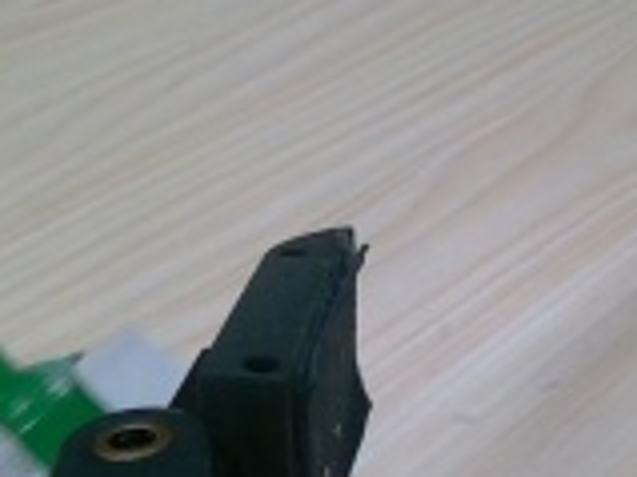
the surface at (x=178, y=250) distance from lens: 10 in.
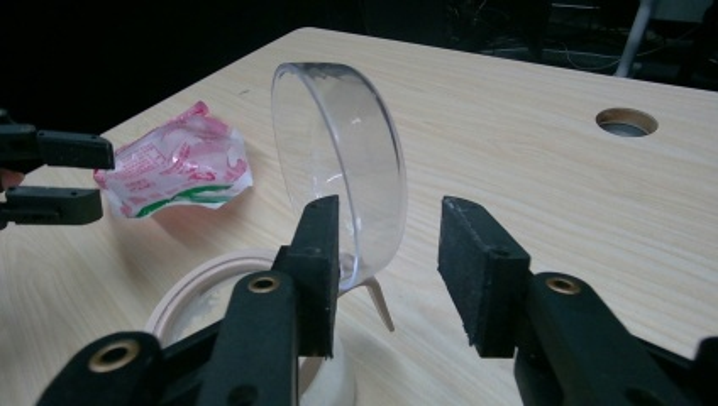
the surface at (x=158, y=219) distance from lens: 14 in.
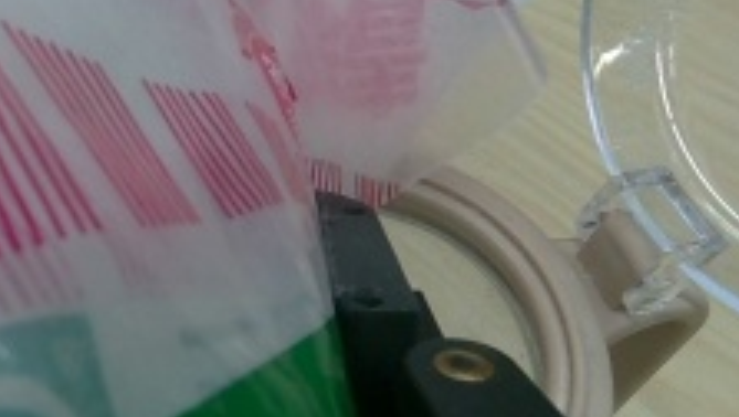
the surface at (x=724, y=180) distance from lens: 11 in.
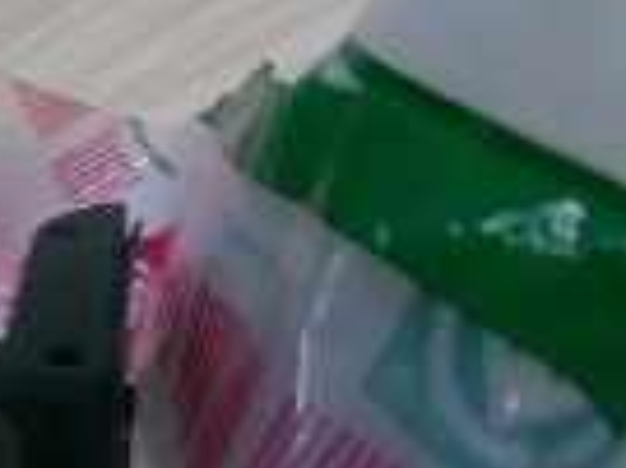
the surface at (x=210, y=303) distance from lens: 4 in.
